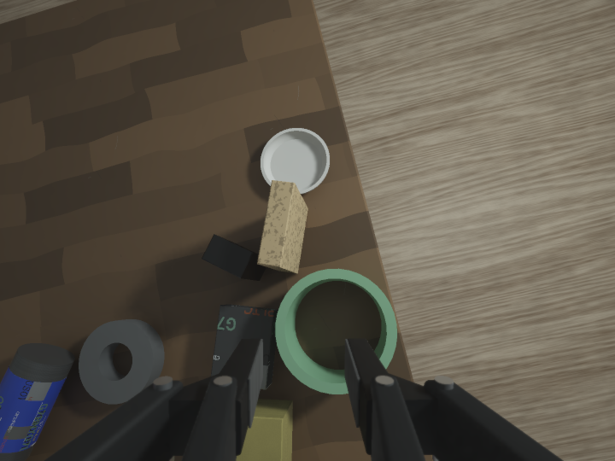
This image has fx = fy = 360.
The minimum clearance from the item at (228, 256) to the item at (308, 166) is 0.060 metres.
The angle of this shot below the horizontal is 78 deg.
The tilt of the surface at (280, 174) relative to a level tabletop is 0 deg.
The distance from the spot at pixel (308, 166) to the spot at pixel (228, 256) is 0.120 metres.
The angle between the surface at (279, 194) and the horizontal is 0 deg.
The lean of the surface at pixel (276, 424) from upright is 90 deg.
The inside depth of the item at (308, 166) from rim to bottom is 0.008 metres.
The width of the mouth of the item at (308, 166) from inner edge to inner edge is 0.060 metres.
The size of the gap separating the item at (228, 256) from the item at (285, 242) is 0.011 metres.
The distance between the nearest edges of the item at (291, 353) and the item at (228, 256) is 0.035 metres.
